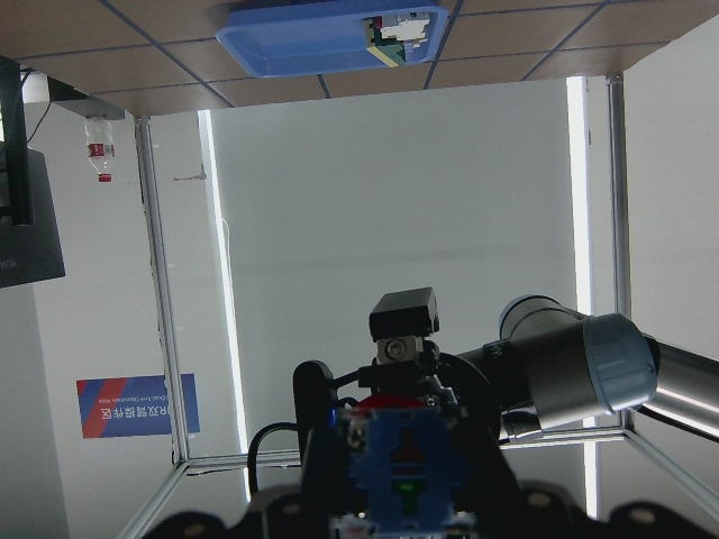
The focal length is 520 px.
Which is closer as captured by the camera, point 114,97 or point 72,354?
point 114,97

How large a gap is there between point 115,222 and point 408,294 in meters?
2.50

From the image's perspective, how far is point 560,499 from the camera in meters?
0.11

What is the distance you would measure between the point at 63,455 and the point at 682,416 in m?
2.87

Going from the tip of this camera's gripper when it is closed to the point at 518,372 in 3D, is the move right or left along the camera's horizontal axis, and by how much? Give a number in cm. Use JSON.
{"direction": "right", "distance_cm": 10.9}

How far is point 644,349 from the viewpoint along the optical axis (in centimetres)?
40.1

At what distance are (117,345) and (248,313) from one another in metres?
0.65

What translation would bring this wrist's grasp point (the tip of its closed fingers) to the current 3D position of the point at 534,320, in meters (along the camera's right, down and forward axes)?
(0.147, -0.011, 0.320)

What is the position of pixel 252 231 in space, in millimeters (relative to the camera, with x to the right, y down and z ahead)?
(-520, -179, 2478)

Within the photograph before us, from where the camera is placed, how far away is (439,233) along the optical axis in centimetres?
246.4

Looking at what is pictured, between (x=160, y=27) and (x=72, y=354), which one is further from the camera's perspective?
(x=72, y=354)

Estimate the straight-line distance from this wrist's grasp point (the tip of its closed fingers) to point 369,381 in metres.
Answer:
0.16

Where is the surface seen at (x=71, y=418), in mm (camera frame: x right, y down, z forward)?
(-1434, 735, 2573)

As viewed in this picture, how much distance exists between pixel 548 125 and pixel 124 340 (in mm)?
2245

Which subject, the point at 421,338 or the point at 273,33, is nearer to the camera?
the point at 421,338

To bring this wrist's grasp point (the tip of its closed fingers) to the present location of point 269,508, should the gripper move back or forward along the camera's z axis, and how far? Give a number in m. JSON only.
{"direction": "back", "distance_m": 0.048}

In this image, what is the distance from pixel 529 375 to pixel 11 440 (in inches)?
117.82

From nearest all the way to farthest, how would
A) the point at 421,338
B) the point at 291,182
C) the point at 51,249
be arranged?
the point at 421,338, the point at 51,249, the point at 291,182

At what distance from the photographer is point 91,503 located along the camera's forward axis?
8.604 feet

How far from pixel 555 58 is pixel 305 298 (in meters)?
1.66

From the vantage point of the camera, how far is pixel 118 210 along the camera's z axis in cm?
245.2

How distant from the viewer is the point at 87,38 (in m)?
0.78

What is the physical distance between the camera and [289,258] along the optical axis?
2490 millimetres

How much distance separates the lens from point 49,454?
259.8 cm

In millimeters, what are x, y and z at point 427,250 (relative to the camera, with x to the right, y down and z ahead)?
(311, -88, 2476)

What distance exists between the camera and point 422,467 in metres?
0.13

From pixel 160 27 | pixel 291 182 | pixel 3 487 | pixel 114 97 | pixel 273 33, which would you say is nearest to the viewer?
pixel 160 27
